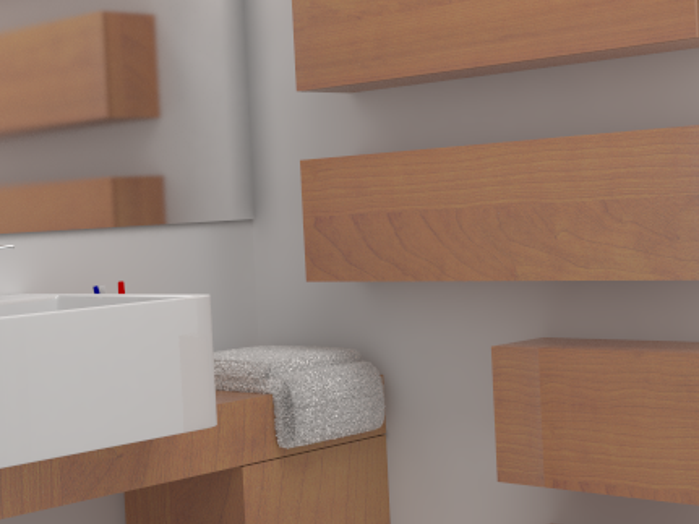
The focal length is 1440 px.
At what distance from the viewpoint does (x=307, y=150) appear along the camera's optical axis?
3.09m

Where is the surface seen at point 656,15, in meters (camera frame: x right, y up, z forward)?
(0.49, 0.39, 2.36)

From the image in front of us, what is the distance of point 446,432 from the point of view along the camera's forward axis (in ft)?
9.48

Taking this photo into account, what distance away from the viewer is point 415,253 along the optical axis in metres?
2.70

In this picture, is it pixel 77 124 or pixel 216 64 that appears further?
pixel 216 64

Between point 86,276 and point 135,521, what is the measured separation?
20.1 inches

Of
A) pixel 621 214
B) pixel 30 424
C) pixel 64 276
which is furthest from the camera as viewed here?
pixel 64 276

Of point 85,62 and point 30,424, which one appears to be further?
point 85,62

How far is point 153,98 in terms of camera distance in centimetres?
299

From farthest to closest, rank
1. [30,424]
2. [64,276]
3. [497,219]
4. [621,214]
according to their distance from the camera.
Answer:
[64,276], [497,219], [621,214], [30,424]

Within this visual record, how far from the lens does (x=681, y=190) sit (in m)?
2.35

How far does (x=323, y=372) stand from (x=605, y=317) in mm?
560

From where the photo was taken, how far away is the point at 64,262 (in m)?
2.81

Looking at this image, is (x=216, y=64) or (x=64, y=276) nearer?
(x=64, y=276)

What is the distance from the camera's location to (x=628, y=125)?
2.58 meters

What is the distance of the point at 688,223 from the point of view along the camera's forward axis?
2341mm

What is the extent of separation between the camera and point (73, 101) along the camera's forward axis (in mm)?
2828

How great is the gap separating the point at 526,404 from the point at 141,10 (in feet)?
3.75

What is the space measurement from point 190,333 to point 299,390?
1.53 ft

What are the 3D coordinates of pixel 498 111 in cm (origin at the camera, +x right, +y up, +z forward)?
(28, 29, 276)

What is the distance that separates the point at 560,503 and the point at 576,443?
0.26 metres

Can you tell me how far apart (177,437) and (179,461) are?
0.04 m

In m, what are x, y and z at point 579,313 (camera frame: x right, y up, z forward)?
(0.42, -0.09, 2.67)
